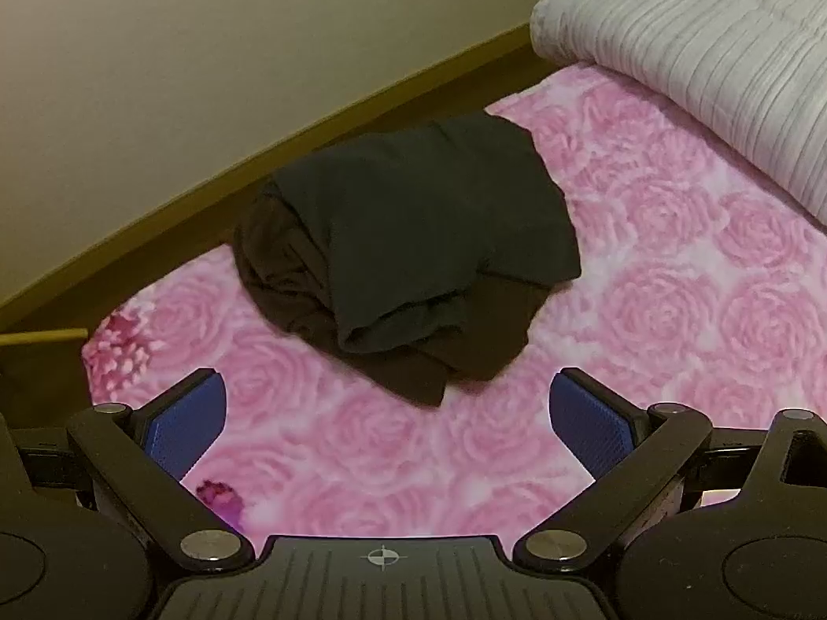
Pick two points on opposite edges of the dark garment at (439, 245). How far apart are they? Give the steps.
Real size ≈ 33.0 cm
Endpoints: (278, 326), (557, 187)
Size in pixels = √((557 - 278)² + (326 - 187)²) = 312 px
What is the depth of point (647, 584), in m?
0.051
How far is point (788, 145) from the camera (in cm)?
51.5
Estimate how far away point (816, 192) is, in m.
0.498
